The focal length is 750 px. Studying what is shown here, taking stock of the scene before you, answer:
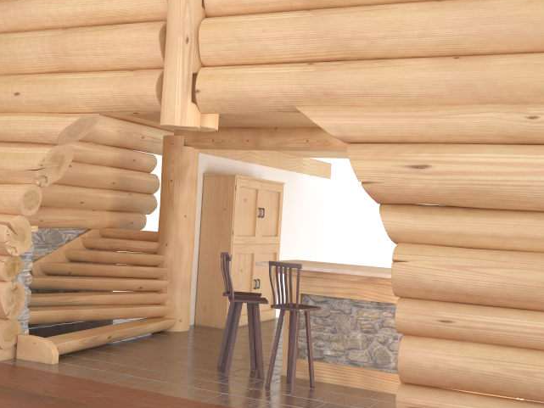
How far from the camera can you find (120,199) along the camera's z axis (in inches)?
469

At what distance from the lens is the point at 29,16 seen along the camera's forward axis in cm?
821

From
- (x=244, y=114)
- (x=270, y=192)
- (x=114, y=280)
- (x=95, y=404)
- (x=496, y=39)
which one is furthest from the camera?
(x=270, y=192)

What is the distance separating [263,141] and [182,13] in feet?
11.8

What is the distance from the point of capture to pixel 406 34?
633 cm

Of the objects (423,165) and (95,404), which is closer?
(423,165)

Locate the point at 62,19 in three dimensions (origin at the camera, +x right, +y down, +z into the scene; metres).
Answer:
(-2.26, -1.99, 8.06)

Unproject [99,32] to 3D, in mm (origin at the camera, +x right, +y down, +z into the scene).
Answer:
(-1769, -1759, 7700)

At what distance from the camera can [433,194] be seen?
6.15 metres

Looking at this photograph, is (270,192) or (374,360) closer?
(374,360)

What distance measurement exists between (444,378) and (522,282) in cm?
99

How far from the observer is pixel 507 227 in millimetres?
5984

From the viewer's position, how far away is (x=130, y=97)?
296 inches

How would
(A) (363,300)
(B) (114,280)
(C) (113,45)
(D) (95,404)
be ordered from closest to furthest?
(D) (95,404) < (C) (113,45) < (A) (363,300) < (B) (114,280)

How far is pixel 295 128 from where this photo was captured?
1041cm

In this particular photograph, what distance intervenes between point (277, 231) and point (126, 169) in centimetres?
285

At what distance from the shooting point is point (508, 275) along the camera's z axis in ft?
19.2

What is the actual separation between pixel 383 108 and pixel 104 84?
293 centimetres

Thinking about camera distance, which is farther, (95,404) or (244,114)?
(244,114)

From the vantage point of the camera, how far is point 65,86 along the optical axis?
7.85 meters

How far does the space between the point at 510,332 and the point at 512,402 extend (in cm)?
56

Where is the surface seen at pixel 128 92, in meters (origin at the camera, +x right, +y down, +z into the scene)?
(-1.44, -1.12, 7.50)

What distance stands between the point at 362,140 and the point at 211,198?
5575 mm
